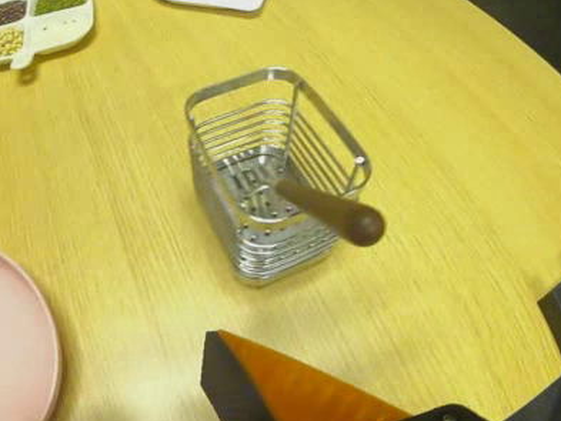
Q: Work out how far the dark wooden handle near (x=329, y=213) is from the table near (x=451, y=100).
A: Approx. 11 inches.
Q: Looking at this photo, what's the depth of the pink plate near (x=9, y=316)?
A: Approx. 10 inches.
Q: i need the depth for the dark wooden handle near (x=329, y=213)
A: Approx. 7 inches.
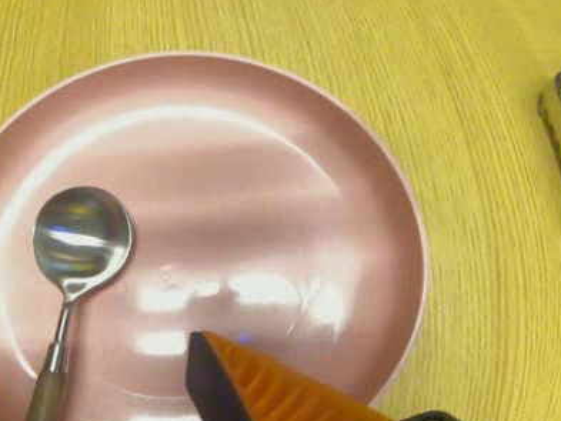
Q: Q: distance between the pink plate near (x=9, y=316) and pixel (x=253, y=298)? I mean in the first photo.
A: Approx. 6 inches.
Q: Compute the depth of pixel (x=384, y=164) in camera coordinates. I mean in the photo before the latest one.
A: Approx. 14 inches.
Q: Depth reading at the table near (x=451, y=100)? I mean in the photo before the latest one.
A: Approx. 15 inches.
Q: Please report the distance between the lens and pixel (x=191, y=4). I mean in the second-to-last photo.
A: Approx. 17 inches.
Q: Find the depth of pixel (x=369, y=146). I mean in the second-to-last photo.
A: Approx. 14 inches.
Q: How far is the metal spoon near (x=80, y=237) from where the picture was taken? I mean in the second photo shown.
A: Approx. 7 inches.
